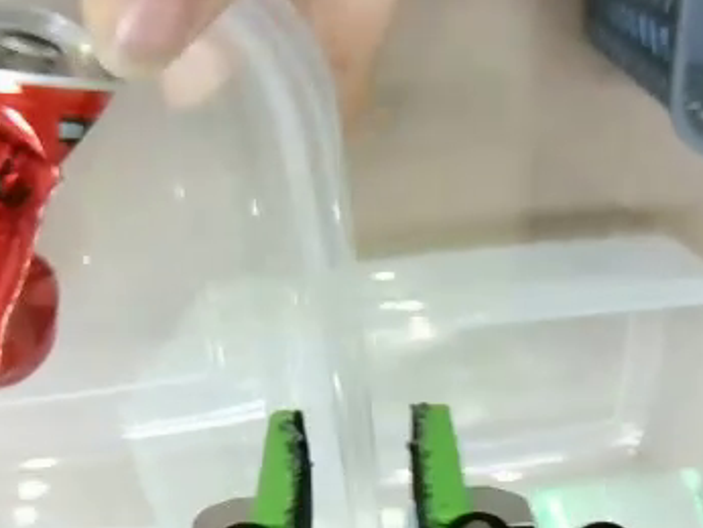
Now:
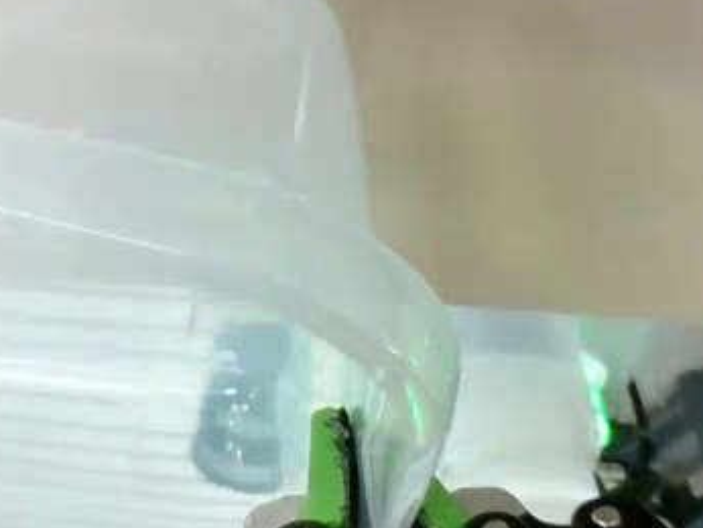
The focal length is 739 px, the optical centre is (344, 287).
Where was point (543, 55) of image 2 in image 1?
[660, 329]
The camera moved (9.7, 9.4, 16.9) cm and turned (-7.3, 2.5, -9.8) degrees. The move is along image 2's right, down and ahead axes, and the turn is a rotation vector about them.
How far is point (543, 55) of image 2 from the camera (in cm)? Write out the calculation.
In image 1: (660, 329)
Lens distortion: too large to triangulate
Depth ≈ 27.5 cm
